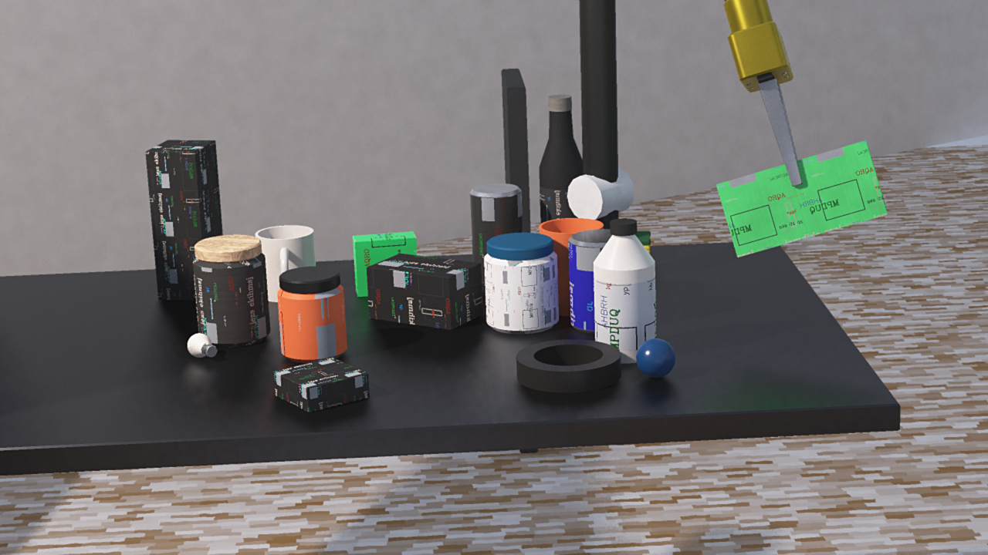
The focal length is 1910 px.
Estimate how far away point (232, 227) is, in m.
5.555
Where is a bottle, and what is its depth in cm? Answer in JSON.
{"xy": [624, 291], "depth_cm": 210.6}
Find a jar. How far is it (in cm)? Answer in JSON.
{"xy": [231, 290], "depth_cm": 221.9}
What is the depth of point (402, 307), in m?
2.303
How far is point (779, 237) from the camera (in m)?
2.195
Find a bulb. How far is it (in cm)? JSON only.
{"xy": [201, 346], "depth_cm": 218.9}
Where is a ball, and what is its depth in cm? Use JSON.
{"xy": [655, 358], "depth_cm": 205.1}
